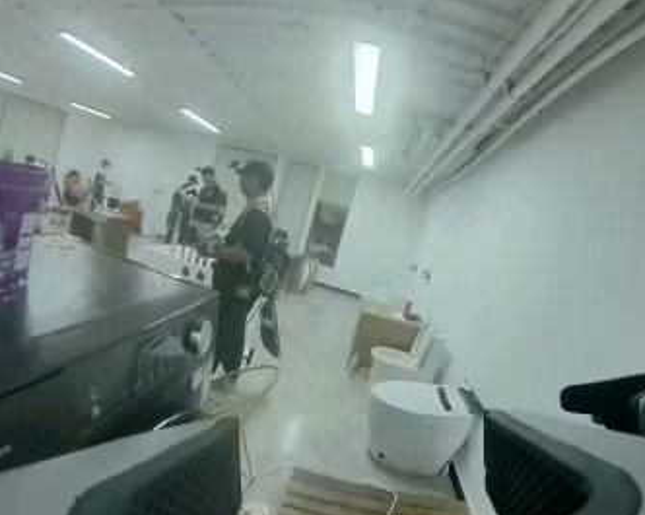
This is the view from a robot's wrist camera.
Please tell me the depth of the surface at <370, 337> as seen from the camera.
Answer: The camera is 275.8 cm from the surface at <370, 337>.
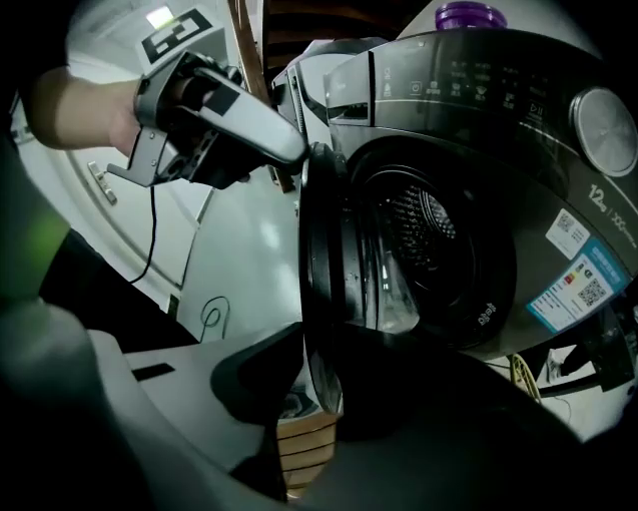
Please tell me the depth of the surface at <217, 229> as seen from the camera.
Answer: The camera is 145.6 cm from the surface at <217, 229>.
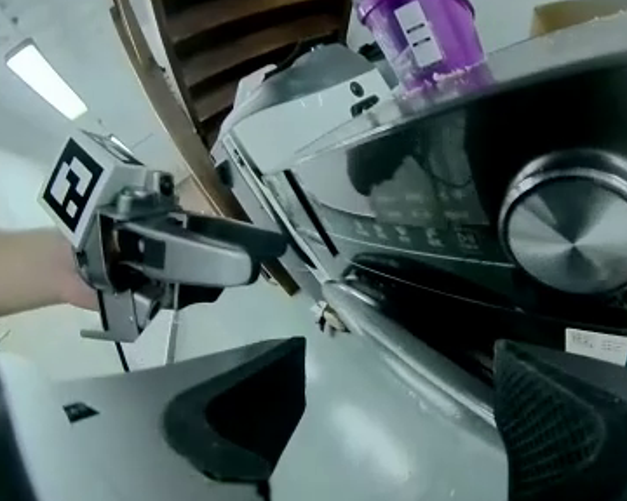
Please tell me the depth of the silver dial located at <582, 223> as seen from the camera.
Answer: The camera is 5.7 cm from the silver dial located at <582, 223>.
